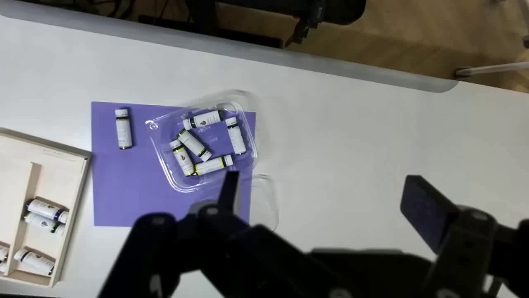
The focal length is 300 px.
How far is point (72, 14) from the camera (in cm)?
57.3
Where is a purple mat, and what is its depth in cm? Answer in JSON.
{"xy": [124, 186], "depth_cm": 63.0}
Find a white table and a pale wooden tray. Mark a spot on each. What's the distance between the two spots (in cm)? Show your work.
White table: at (351, 124), depth: about 67.4 cm
Pale wooden tray: at (74, 186), depth: about 61.1 cm
Offset in the image plane: about 59.2 cm
Depth offset = 67.4 - 61.1 = 6.3 cm
Distance = sqrt(offset in the image plane^2 + depth offset^2) = sqrt(59.2^2 + 6.3^2) = 59.5 cm
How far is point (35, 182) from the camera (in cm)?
59.9
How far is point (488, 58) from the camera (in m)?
1.59
